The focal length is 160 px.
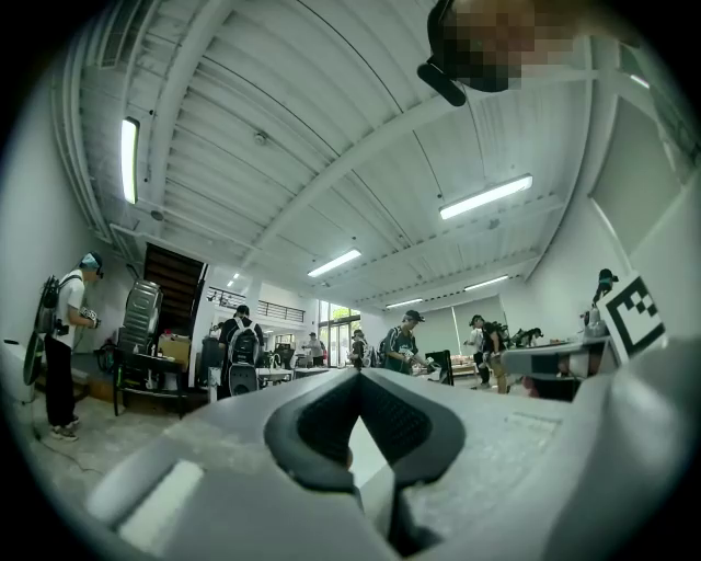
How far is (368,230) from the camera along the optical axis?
2.38 metres

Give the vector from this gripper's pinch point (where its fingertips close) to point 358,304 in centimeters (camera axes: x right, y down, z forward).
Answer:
(11.8, 54.1, 475.2)

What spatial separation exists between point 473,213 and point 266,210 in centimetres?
286.5

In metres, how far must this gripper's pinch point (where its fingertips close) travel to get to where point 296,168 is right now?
1.90

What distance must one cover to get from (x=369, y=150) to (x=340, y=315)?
4888mm

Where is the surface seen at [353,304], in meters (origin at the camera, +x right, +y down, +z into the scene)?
(-0.036, 0.588, 4.802)

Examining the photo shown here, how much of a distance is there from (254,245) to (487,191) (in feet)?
10.41

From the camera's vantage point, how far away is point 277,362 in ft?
9.77

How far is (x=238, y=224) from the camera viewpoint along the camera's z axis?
2.03 metres

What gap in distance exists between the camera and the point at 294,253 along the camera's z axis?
283.2cm

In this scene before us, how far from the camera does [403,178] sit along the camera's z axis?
157.4 centimetres

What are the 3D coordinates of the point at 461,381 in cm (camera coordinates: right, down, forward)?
(291.1, 266.1, 362.8)

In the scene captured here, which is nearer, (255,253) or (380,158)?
(380,158)

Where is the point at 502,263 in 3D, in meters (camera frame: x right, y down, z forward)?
(3.405, -0.478, 3.037)

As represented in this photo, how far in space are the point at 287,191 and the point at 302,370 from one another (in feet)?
11.07

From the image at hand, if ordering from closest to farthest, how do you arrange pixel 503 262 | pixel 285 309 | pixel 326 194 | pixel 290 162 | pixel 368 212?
pixel 290 162 < pixel 326 194 < pixel 368 212 < pixel 503 262 < pixel 285 309

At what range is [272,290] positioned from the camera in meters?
5.04

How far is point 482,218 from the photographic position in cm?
202.7

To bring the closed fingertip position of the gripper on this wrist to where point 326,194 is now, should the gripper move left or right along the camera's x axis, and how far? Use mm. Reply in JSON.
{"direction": "left", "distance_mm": 327}

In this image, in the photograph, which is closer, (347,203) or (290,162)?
(290,162)

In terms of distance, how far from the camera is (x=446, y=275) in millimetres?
3834

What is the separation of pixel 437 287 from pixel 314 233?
3.26 meters

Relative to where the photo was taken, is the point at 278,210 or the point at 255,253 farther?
the point at 255,253

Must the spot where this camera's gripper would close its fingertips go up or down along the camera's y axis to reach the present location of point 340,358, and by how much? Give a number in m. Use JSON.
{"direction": "down", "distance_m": 2.369}

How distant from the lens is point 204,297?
238.6 centimetres

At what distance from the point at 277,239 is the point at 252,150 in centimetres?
141.9

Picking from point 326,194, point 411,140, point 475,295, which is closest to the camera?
point 411,140
